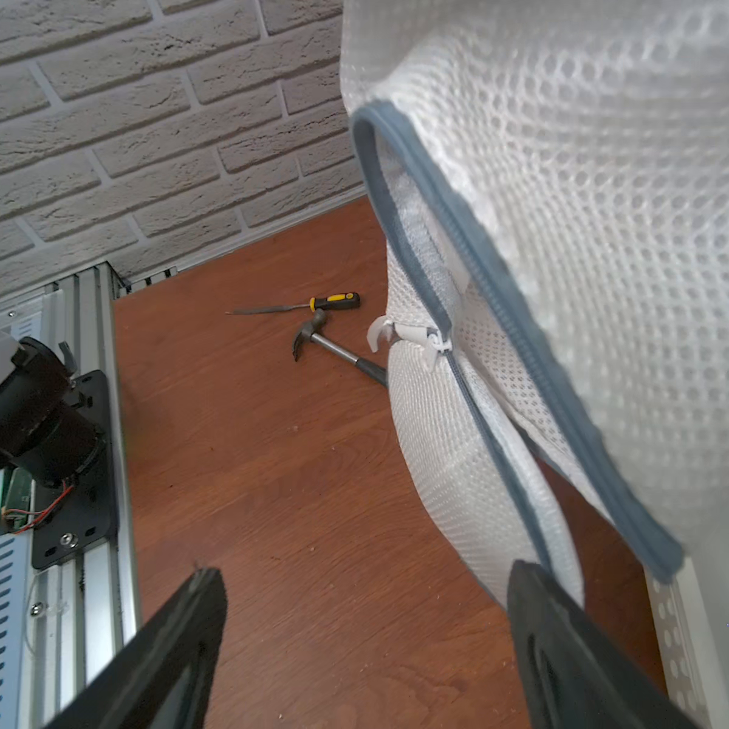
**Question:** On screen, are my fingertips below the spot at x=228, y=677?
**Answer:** No.

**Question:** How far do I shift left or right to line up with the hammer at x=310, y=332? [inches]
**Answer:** I'd say 2.7 in to the left.

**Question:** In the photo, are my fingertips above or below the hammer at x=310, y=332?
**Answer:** In the photo, the fingertips are below the hammer at x=310, y=332.

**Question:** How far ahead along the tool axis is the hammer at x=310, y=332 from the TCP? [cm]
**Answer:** Around 36.3 cm forward.

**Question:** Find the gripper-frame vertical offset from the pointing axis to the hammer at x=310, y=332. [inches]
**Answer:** It's 3.7 in down in the gripper's frame.

